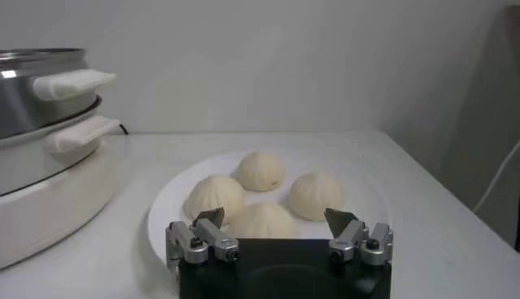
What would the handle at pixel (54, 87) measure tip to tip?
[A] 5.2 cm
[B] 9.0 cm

B

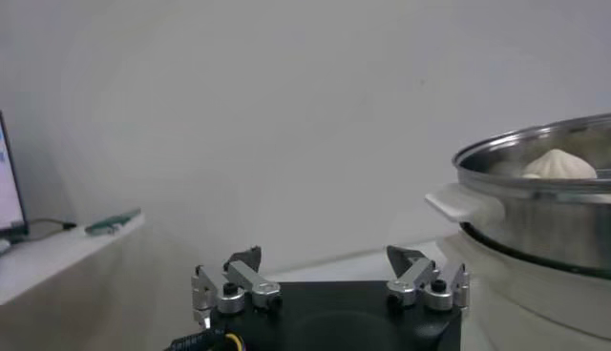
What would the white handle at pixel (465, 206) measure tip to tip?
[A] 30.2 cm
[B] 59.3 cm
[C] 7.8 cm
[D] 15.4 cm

C

